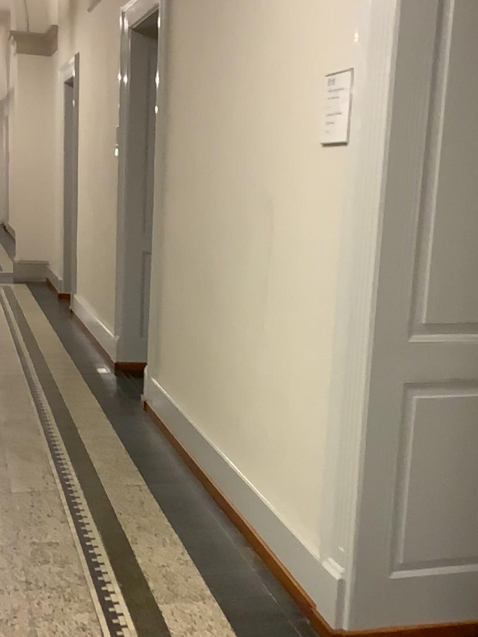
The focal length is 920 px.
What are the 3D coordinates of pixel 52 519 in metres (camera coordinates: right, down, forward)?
(-0.75, 0.81, 3.71)

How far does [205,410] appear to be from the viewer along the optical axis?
4484 mm

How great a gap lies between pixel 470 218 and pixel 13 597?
6.20ft

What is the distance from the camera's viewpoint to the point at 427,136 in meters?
2.60

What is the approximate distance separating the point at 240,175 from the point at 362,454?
64.8 inches

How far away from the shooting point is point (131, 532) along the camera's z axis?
11.9 ft

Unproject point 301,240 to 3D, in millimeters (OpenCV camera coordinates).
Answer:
(218, -271, 3247)

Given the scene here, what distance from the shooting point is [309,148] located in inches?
124

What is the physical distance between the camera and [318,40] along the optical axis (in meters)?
3.09

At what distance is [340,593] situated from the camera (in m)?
2.81

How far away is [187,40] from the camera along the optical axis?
4871 mm

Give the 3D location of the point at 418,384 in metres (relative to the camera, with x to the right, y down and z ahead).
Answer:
(0.53, 0.19, 2.71)

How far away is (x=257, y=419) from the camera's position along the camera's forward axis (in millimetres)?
3671

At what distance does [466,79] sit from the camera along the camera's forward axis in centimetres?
260
